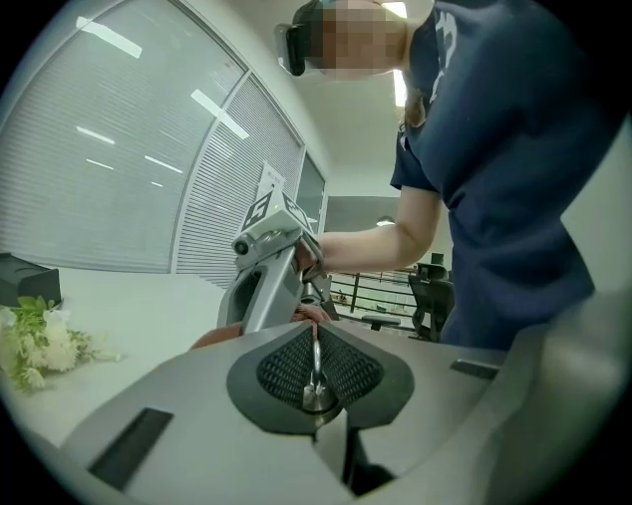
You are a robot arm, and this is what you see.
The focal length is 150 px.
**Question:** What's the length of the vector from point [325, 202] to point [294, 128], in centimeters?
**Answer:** 129.3 centimeters

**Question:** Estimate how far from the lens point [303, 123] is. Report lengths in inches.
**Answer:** 60.8 inches

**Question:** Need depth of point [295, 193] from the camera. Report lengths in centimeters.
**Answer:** 162.3 centimeters

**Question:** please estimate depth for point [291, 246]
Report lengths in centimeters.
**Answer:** 15.1 centimeters

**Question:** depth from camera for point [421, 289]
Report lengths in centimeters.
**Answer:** 106.6 centimeters

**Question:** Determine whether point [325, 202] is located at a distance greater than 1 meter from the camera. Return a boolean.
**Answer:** true

